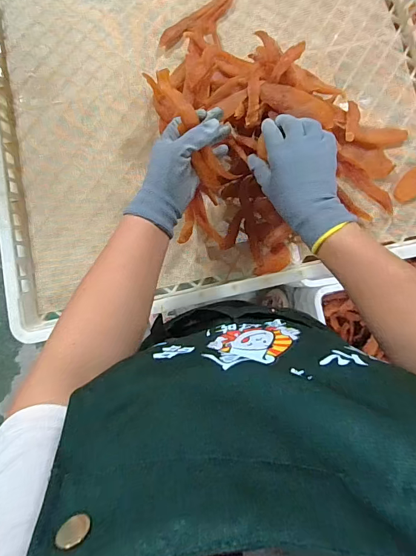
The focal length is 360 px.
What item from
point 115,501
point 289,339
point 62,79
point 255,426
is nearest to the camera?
point 115,501

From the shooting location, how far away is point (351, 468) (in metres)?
0.20

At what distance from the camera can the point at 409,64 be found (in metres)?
0.52

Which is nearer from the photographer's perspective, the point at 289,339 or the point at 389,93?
the point at 289,339

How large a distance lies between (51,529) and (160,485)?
51mm

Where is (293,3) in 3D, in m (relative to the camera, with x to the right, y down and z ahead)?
(0.145, -0.457, 0.522)

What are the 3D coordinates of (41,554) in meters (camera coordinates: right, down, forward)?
(-0.071, 0.112, 0.179)

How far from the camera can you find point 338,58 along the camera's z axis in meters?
0.52

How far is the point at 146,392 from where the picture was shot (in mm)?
251

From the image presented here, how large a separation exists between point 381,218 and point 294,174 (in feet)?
0.71

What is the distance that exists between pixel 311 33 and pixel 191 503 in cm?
62.3

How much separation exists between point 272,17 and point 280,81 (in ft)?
0.61

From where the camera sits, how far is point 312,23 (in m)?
0.52

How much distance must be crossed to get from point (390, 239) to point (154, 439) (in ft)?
1.54

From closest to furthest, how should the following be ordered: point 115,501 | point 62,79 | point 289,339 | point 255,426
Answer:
point 115,501
point 255,426
point 289,339
point 62,79

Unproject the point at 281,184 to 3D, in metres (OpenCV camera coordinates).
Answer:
(0.086, -0.113, 0.411)

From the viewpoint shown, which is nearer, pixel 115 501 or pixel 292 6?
pixel 115 501

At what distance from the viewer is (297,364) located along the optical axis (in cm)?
29.6

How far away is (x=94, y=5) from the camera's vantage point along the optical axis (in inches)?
20.15

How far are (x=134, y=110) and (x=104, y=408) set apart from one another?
0.44 meters

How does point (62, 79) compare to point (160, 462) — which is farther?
point (62, 79)

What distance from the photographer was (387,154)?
52.5 cm

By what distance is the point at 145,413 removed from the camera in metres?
0.23
